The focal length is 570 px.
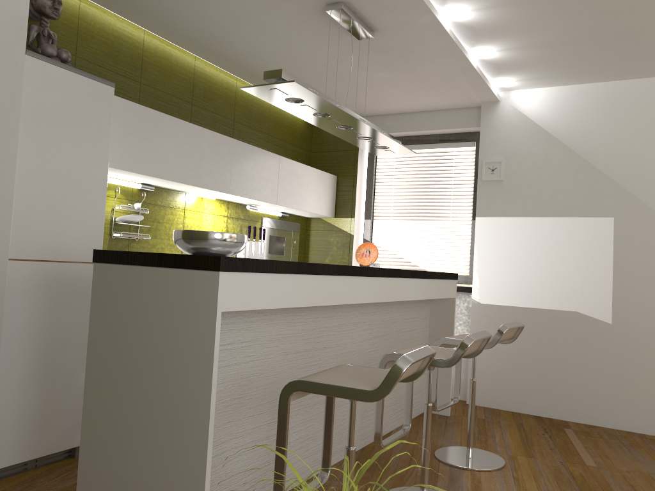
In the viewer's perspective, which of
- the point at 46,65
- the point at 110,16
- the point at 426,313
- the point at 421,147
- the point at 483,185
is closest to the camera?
the point at 46,65

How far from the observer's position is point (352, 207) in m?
5.75

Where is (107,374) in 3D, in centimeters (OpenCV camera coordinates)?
(-86, 51, 222)

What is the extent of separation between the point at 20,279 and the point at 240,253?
2.22 meters

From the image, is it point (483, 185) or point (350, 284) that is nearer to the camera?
point (350, 284)

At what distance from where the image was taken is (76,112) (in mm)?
2999

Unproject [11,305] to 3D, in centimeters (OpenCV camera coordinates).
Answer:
(-152, 29, 272)

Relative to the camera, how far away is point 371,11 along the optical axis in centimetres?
341

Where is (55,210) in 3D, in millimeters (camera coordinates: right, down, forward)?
(-1396, -179, 2909)

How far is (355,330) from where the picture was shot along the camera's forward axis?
11.2 ft

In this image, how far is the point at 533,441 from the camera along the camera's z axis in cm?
393

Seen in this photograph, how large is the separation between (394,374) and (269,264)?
73cm

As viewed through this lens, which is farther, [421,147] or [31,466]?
[421,147]

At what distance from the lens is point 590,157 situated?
4.61m

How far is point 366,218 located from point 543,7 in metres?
2.84

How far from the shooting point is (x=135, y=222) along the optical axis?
3.97 metres

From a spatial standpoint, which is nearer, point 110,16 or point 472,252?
point 110,16

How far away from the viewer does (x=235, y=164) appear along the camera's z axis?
173 inches

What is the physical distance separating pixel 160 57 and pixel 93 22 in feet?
1.91

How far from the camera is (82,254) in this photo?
121 inches

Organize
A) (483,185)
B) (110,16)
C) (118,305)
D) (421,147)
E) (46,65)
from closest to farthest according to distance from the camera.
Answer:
1. (118,305)
2. (46,65)
3. (110,16)
4. (483,185)
5. (421,147)

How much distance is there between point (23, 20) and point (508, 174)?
3762 millimetres

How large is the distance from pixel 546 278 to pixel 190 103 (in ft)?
10.5
